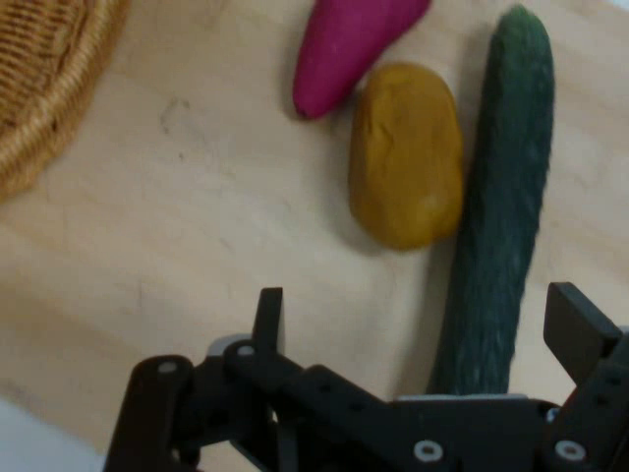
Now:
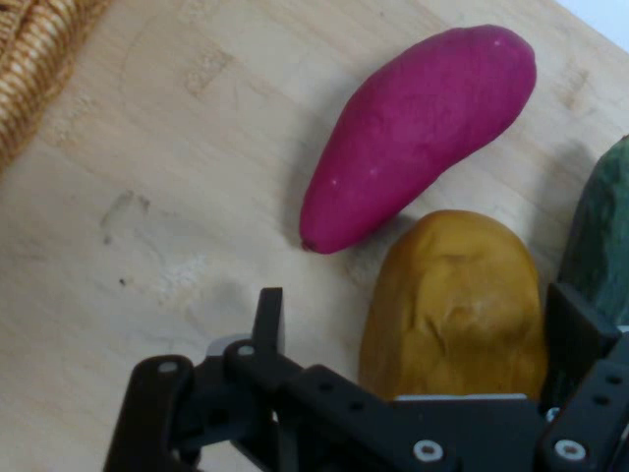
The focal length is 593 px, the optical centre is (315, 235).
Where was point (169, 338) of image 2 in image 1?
[218, 188]
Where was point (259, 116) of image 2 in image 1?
[254, 36]
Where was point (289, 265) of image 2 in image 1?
[291, 133]
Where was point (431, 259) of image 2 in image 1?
[379, 92]
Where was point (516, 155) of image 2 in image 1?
[441, 38]
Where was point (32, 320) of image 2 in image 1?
[127, 186]
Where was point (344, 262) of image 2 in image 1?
[328, 124]
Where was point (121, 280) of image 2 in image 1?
[180, 156]
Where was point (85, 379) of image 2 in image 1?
[168, 218]
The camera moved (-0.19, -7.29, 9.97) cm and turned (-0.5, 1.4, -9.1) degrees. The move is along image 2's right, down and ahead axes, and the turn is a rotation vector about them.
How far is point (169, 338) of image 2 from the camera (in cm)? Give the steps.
Same point in image 1: (218, 188)
Lens distortion: small
With the camera's turn undone = (218, 188) rotated by (0.5, -1.4, 9.1) degrees = (212, 167)
Shift in y = 167 - 338 = -171 px
Pixels from centre = 167 - 235 = -68 px
Depth = (focal length * move down - pixels from centre * move ahead) / shift = (593 * (-7.29) - (-68) * 9.97) / (-171) = (-4322.97 - (-677.96)) / (-171) = -3645.01 / (-171) = 21.3 cm
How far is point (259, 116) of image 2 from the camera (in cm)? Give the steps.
Same point in image 1: (254, 36)
Lens distortion: small
With the camera's turn undone = (254, 36) rotated by (0.5, -1.4, 9.1) degrees = (272, 21)
Shift in y = 21 - 116 = -95 px
Pixels from centre = 21 - 235 = -214 px
Depth = (focal length * move down - pixels from centre * move ahead) / shift = (593 * (-7.29) - (-214) * 9.97) / (-95) = (-4322.97 - (-2133.58)) / (-95) = -2189.39 / (-95) = 23.0 cm
